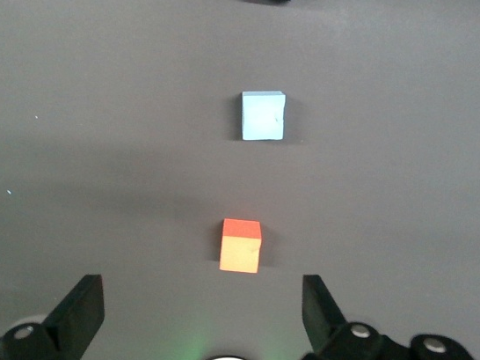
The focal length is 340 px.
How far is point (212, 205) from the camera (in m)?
0.58
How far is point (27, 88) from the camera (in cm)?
54.0
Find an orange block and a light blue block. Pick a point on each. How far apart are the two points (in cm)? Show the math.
Orange block: pixel (240, 248), depth ~ 53.6 cm
Light blue block: pixel (262, 106), depth ~ 46.7 cm
Difference across the image ~ 21.3 cm
Depth difference = 53.6 - 46.7 = 6.9 cm
Straight-line distance = sqrt(difference across the image**2 + depth difference**2) = sqrt(21.3**2 + 6.9**2) = 22.4 cm
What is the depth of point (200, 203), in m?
0.58
